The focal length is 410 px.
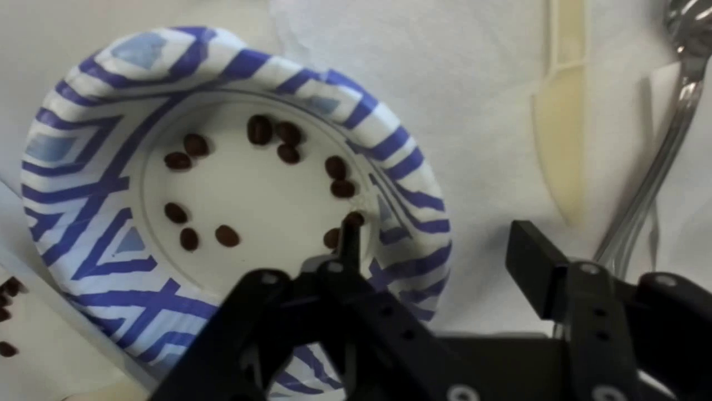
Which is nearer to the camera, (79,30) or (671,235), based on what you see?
(79,30)

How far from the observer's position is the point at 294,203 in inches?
6.71

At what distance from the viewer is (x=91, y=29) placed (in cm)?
14.2

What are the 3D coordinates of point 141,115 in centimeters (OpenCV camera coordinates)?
(-7.5, -3.0, 14.1)

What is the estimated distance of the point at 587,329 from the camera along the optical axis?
0.292ft

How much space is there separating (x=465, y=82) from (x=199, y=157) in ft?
0.347

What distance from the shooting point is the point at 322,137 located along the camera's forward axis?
15.5cm

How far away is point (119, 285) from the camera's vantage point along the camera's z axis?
16.9 centimetres

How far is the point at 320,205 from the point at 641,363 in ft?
0.390

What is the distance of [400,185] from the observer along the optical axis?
12.5cm

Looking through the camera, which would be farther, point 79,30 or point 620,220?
point 620,220

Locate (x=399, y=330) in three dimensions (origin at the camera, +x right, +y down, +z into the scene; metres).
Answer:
(0.009, 0.028, 0.089)

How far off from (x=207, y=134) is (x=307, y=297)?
8.1 centimetres

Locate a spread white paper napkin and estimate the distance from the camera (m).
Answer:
(456, 112), 0.147 m

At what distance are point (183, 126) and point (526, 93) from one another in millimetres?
126

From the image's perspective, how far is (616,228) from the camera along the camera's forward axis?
16.7 centimetres

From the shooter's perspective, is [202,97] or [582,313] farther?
[202,97]

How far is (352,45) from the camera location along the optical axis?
0.137 meters
